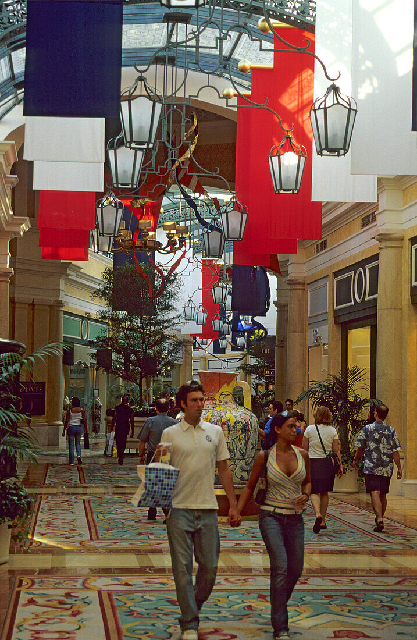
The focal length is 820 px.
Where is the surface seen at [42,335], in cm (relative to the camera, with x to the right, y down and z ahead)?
(-475, 44, 2361)

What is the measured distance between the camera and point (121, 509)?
10.5 metres

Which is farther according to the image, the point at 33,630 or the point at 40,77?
the point at 40,77

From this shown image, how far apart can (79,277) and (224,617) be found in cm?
2279

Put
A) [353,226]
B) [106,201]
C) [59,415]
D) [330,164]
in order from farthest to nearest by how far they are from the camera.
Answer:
[59,415]
[353,226]
[106,201]
[330,164]

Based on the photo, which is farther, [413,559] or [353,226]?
[353,226]

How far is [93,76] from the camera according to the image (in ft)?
23.7

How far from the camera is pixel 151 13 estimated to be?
497 inches

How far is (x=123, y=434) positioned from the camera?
59.0 ft

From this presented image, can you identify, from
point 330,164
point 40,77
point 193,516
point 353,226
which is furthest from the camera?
point 353,226

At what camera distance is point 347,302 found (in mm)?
15969

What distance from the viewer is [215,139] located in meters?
18.2

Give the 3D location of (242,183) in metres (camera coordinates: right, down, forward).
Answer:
(0.48, -1.92, 11.63)

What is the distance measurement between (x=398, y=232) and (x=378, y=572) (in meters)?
7.42

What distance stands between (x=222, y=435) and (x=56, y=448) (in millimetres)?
18227

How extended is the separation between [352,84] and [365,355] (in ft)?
31.7

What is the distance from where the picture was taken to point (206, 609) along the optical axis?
5.45 meters

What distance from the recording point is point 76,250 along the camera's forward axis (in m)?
15.7

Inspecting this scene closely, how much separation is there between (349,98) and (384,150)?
496mm

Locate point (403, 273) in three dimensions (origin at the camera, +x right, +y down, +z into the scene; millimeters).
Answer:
(3104, -746, 13133)

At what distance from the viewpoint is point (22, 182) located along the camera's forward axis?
67.3 ft

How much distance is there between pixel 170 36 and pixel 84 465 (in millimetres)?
12153

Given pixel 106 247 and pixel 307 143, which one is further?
pixel 106 247
